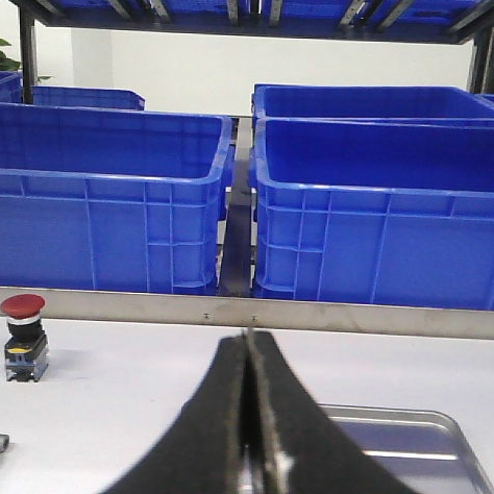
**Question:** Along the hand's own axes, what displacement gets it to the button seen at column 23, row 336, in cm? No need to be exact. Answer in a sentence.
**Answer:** Go 20 centimeters to the left, 19 centimeters down and 31 centimeters forward.

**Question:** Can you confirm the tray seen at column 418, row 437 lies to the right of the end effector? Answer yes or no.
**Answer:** yes

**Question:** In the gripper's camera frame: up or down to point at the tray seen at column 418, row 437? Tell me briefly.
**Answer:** Should be down.

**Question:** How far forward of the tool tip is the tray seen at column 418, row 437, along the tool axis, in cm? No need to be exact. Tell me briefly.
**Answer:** About 25 centimeters.

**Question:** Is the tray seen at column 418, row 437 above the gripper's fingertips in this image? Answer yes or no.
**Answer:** No.

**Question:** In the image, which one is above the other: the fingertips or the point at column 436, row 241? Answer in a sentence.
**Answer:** In the image, the point at column 436, row 241 is above the fingertips.

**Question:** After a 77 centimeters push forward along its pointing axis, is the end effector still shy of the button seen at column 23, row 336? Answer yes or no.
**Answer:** no

